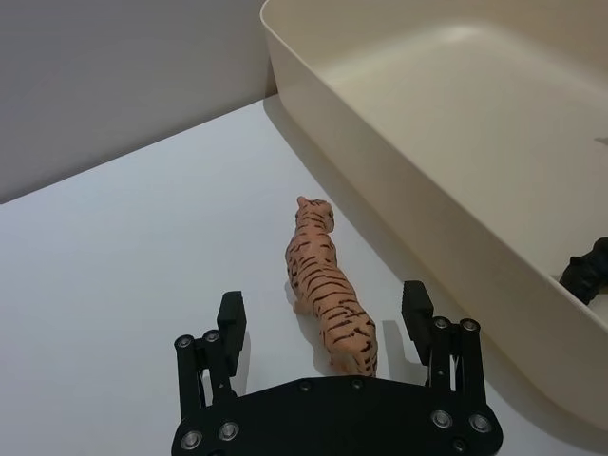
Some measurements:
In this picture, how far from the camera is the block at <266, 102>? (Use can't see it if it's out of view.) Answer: can't see it
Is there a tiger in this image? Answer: yes
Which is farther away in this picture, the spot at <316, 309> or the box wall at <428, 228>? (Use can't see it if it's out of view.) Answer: It's the box wall at <428, 228>.
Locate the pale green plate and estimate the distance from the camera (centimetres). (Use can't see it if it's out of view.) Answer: can't see it
